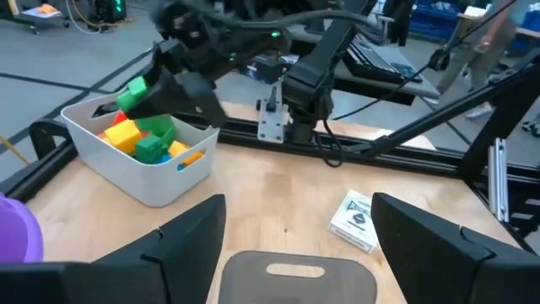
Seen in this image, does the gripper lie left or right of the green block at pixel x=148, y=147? Right
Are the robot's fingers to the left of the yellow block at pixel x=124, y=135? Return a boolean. False
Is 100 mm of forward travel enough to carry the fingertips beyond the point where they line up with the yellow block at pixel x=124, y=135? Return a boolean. False
